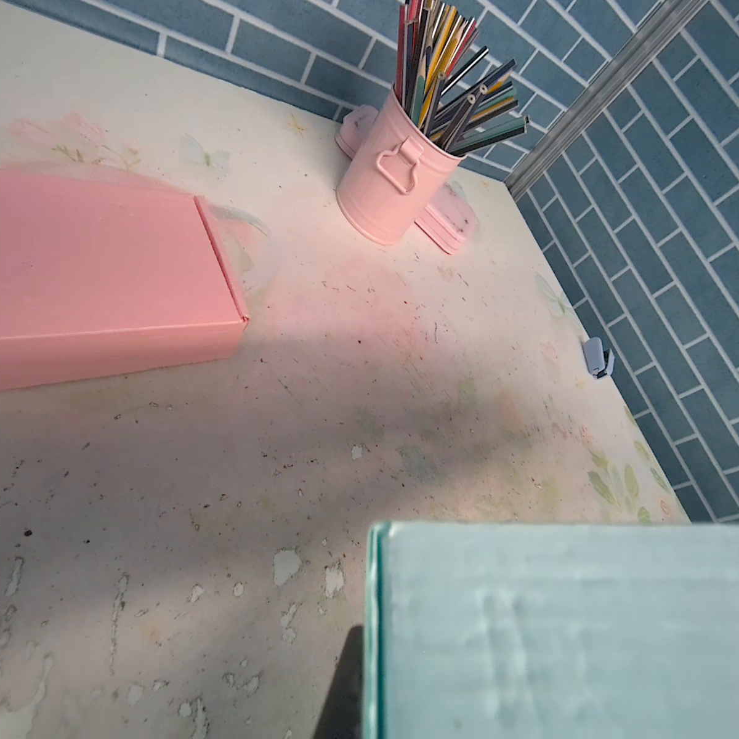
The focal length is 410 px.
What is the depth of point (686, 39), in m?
0.624
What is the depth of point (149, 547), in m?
0.232
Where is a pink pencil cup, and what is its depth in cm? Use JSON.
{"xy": [401, 167], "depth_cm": 40.6}
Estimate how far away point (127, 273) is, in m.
0.246
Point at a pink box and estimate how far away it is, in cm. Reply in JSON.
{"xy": [69, 278], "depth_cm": 22.6}
